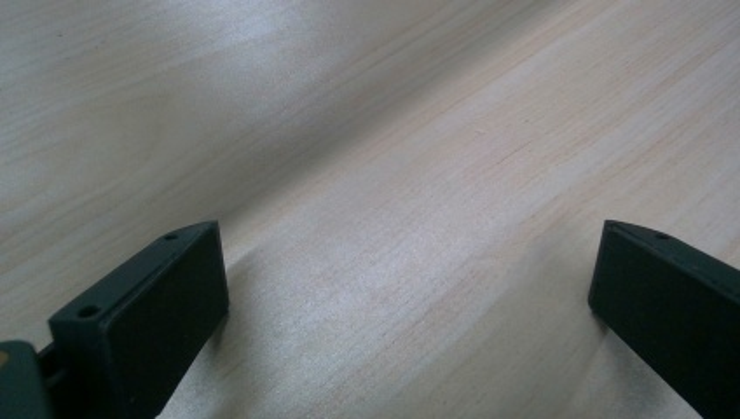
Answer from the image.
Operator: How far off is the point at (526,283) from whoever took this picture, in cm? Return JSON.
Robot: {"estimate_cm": 12.0}
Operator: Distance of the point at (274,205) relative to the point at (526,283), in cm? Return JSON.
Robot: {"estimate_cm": 8.7}
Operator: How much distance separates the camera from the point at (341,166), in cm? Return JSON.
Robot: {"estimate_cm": 13.8}
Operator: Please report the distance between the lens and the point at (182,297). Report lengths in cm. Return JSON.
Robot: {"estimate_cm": 7.2}
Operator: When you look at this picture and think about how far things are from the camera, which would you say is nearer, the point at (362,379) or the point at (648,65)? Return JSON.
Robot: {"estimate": "point at (362,379)"}
